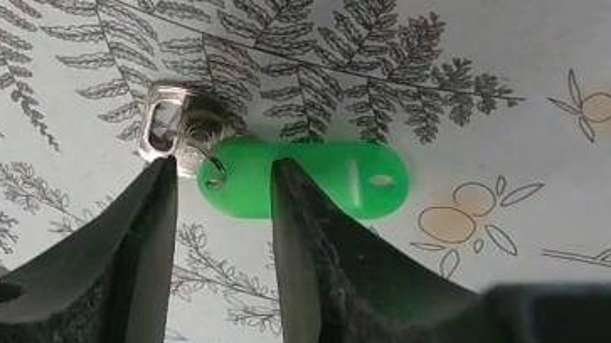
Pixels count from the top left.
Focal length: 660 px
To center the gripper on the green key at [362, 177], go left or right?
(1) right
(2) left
1
